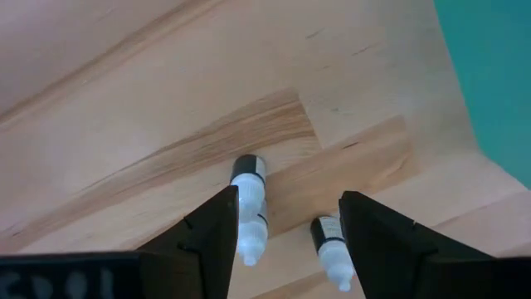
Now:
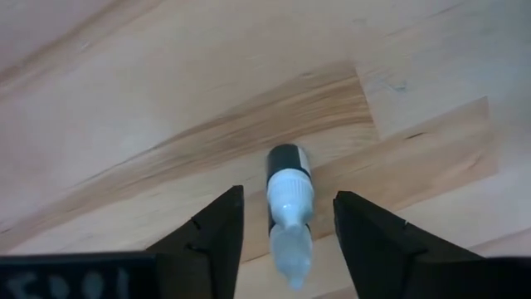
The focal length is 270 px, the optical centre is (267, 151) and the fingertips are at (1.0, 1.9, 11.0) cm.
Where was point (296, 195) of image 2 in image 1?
[248, 192]
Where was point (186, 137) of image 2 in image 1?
[168, 150]
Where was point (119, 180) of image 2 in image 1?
[113, 187]
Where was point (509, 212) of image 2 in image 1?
[435, 205]
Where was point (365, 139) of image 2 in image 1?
[311, 149]
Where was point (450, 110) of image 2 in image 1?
[375, 125]
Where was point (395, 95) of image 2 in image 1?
[331, 115]
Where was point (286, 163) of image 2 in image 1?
[245, 169]
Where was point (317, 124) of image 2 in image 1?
[272, 138]
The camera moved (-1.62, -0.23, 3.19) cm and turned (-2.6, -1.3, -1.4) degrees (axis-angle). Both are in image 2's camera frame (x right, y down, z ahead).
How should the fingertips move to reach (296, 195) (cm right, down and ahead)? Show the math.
Same point in image 1: (248, 192)
Lens distortion: small
Corrected for the turn = (248, 192) rotated by (2.6, 1.3, 1.4) degrees = (253, 179)
Shift in x = 253 - 296 = -43 px
Pixels from centre = 253 - 267 = -14 px
Depth = (focal length * move right - pixels from centre * move ahead) / shift = (270 * (-1.62) - (-14) * 3.19) / (-43) = (-437.4 - (-44.66)) / (-43) = -392.74 / (-43) = 9.1 cm
Right of the camera = (x - centre x) * depth / focal length = (296 - 267) * 9.1 / 270 = 1.0 cm
Down from the camera = (y - centre y) * depth / focal length = (195 - 151) * 9.1 / 270 = 1.5 cm
Offset = (right, down, depth) - fingertips = (1.0, 1.5, 9.1) - (1.0, 1.9, 11.0) = (0.0, -0.4, -1.9) cm
Between the fingers? maybe
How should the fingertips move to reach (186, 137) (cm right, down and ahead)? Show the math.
Same point in image 1: (168, 150)
Lens distortion: small
Corrected for the turn = (168, 150) rotated by (2.6, 1.3, 1.4) degrees = (175, 135)
Shift in x = 175 - 186 = -11 px
Pixels from centre = 175 - 267 = -92 px
Depth = (focal length * move right - pixels from centre * move ahead) / shift = (270 * (-1.62) - (-92) * 3.19) / (-11) = (-437.4 - (-293.48)) / (-11) = -143.92 / (-11) = 13.1 cm
Right of the camera = (x - centre x) * depth / focal length = (186 - 267) * 13.1 / 270 = -3.9 cm
Down from the camera = (y - centre y) * depth / focal length = (137 - 151) * 13.1 / 270 = -0.7 cm
Offset = (right, down, depth) - fingertips = (-3.9, -0.7, 13.1) - (1.0, 1.9, 11.0) = (-4.9, -2.6, 2.1) cm
Between the fingers? no
